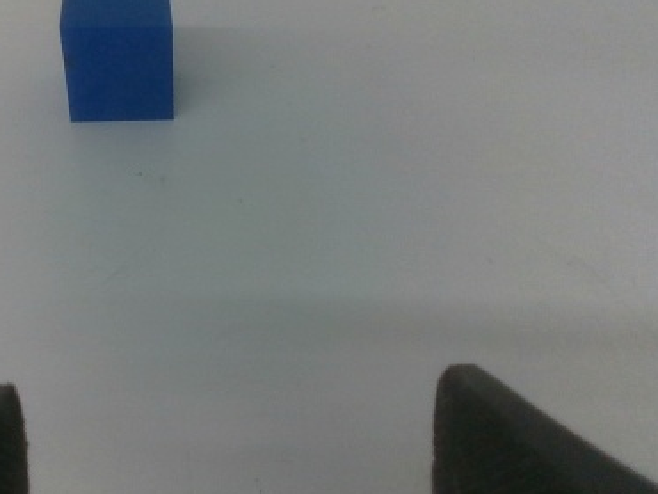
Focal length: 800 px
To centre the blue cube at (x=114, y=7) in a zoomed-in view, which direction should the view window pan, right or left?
left
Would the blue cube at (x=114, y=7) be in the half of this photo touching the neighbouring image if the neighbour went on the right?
no
